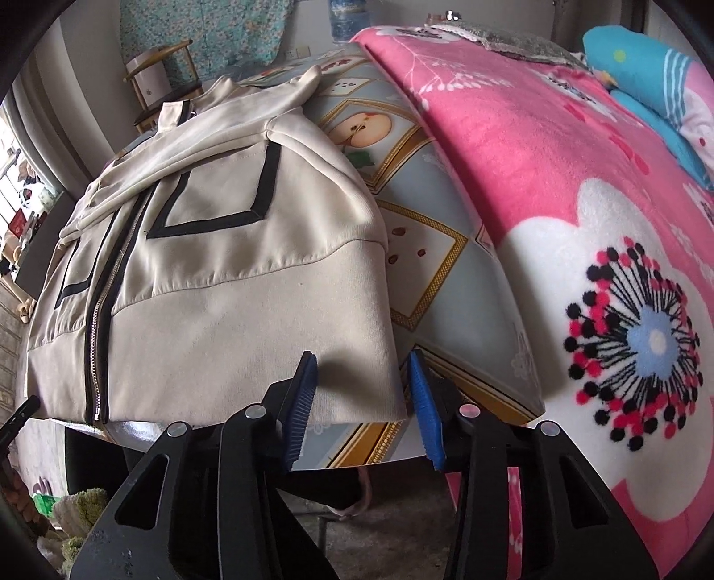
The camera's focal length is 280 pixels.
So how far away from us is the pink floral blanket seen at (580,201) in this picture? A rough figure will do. 14 centimetres
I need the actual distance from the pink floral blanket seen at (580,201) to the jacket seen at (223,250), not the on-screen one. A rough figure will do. 26 centimetres
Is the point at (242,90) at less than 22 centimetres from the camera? nope
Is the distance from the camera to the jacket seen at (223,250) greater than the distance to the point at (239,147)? nope
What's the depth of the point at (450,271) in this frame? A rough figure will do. 15 centimetres
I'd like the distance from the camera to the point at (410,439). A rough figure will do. 11 centimetres
